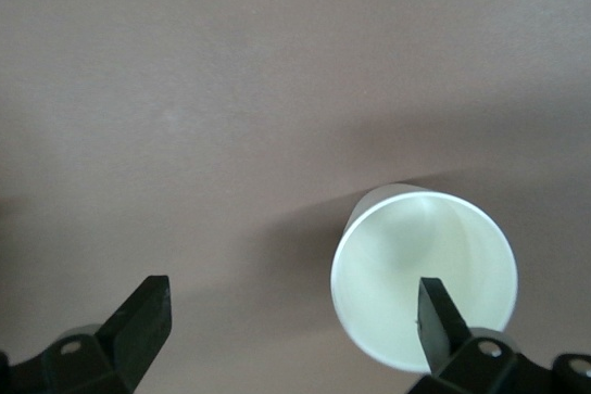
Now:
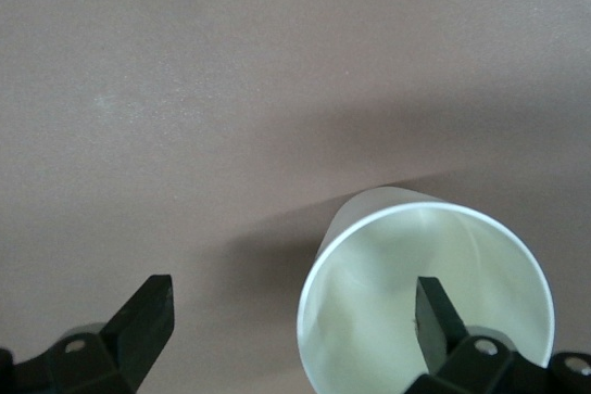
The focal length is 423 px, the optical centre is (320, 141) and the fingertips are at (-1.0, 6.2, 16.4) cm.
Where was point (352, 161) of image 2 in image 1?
[369, 162]
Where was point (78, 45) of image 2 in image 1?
[152, 70]
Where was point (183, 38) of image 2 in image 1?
[234, 65]
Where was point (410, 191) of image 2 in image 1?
[415, 187]
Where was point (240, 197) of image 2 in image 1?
[279, 191]
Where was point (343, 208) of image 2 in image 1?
[361, 201]
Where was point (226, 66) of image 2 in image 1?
[268, 87]
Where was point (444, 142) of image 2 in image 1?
[444, 148]
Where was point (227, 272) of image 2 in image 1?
[268, 252]
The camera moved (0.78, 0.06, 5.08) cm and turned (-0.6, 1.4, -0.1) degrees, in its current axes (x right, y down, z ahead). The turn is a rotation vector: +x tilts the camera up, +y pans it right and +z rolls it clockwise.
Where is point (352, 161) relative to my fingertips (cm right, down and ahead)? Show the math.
Match in image 1: (369, 162)
Lens distortion: small
Without the rotation = (369, 162) rotated by (0.6, -1.4, 0.1) degrees = (358, 158)
Parallax in x = 358 − 352 = 6 px, too small to triangulate
Depth ≈ 20.4 cm
Right of the camera = (x − centre x) × depth ÷ focal length = (352 − 320) × 20.4 ÷ 423 = 1.5 cm
Down from the camera = (y − centre y) × depth ÷ focal length = (161 − 141) × 20.4 ÷ 423 = 1.0 cm
From the fingertips = (right, down, depth) − fingertips = (1.5, 1.0, 20.4) − (-1.0, 6.2, 16.4) = (2.5, -5.2, 4.0) cm
Between the fingers? no
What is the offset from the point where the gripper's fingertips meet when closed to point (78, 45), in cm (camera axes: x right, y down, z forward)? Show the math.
Match in image 1: (152, 70)
Lens distortion: small
Without the rotation = (152, 70) rotated by (0.6, -1.4, 0.1) degrees = (140, 64)
Parallax in x = 140 − 78 = 62 px
Pixels from centre = 140 − 320 = -180 px
Depth = (focal length × move right − pixels from centre × move ahead) ÷ parallax = (423 × 0.78 − (-180) × 5.08) ÷ 62 = (329.94 − (-914.4)) ÷ 62 = 1244.34 ÷ 62 = 20.1 cm
Right of the camera ≈ -11.7 cm
Down from the camera ≈ -4.6 cm
From the fingertips = (right, down, depth) − fingertips = (-11.7, -4.6, 20.1) − (-1.0, 6.2, 16.4) = (-10.7, -10.8, 3.7) cm
Between the fingers? no
